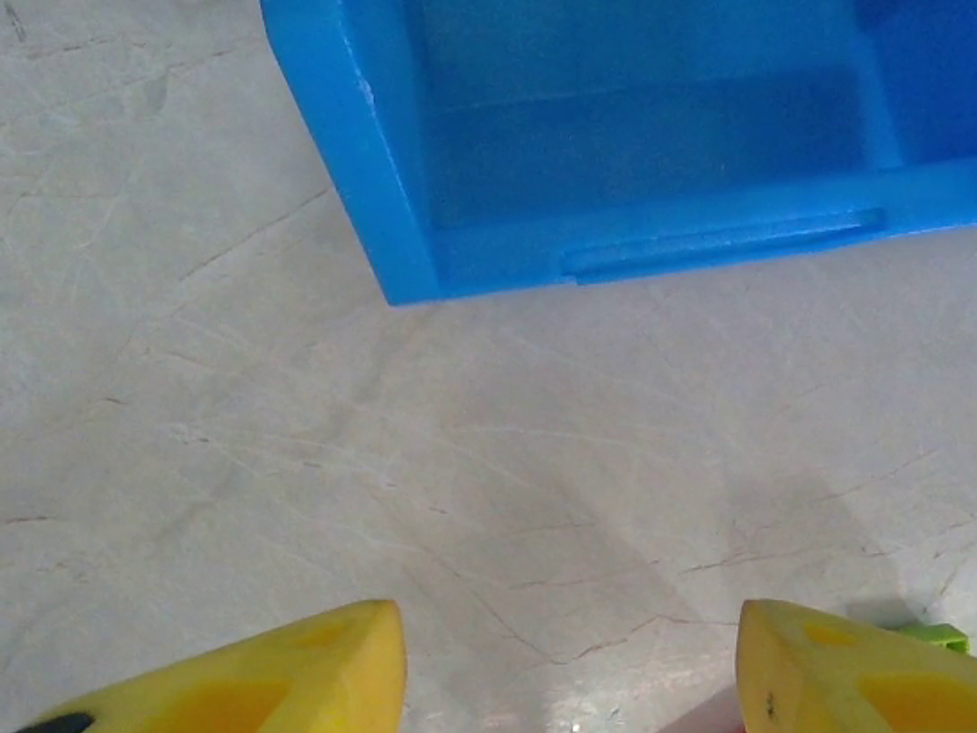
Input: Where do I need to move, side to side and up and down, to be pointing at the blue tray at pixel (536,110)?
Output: 0.9 centimetres left; 5.1 centimetres up
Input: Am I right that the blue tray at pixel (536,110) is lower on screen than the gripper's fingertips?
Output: no
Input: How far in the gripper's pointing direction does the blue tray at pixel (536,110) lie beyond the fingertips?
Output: 14.7 centimetres
